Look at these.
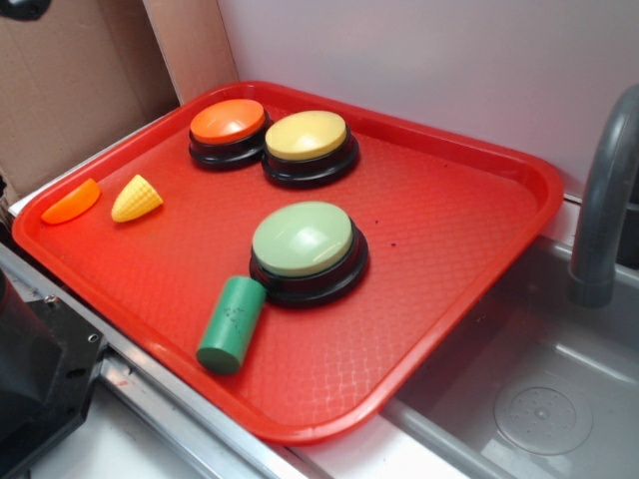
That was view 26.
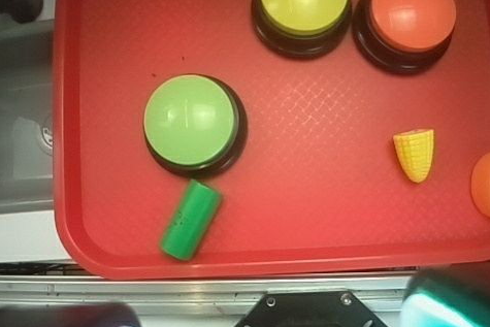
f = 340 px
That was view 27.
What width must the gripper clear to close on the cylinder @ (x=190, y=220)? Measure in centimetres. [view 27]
2.9 cm
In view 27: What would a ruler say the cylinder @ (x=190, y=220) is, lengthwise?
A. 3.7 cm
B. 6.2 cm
B
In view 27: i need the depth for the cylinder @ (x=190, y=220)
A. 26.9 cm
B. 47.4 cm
A
